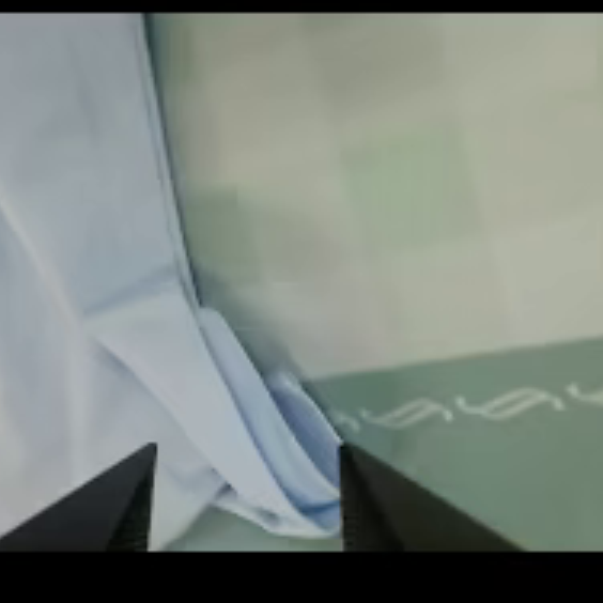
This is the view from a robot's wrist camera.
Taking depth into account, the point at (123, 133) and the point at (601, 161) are 17 centimeters apart.
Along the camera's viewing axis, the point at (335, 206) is 26 centimeters out.
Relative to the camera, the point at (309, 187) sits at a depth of 27 centimeters.
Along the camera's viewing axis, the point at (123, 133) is 29 centimeters out.
